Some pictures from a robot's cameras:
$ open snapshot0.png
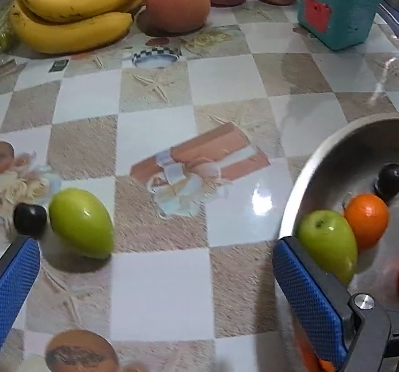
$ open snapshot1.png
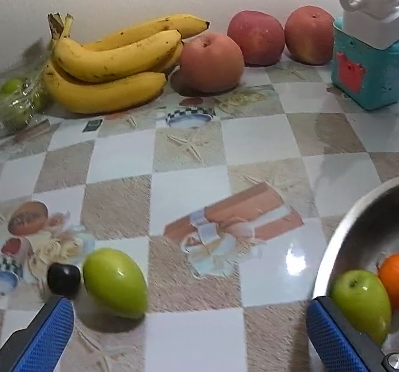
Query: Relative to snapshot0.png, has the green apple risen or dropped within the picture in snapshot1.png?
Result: dropped
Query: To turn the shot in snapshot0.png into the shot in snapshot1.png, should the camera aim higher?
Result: yes
